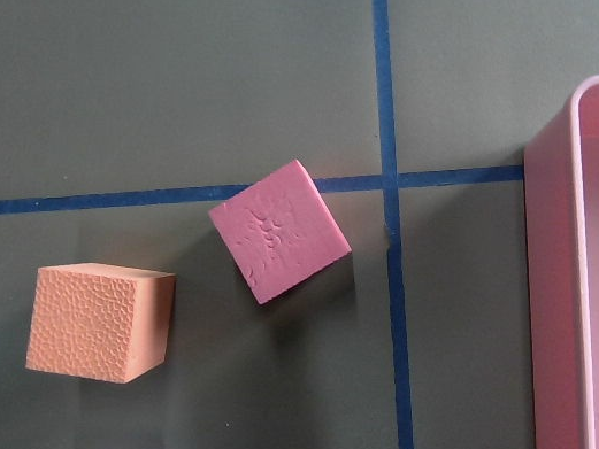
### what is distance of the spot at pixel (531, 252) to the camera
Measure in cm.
About 33.1 centimeters from the camera.

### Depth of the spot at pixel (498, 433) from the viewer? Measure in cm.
About 34.0 centimeters.

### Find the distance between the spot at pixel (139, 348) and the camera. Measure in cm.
Estimated at 32.2 centimeters.

